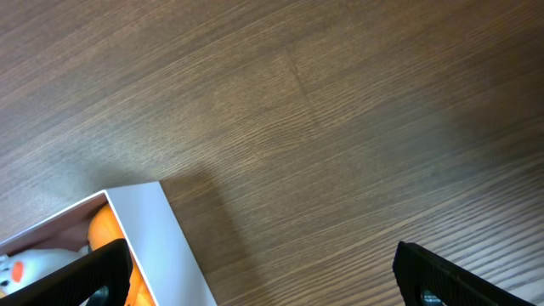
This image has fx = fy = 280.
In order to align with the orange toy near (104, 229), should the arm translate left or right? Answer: left
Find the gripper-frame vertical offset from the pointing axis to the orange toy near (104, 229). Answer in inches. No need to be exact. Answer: 4 down
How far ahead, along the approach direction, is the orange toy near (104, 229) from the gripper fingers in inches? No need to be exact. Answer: 5
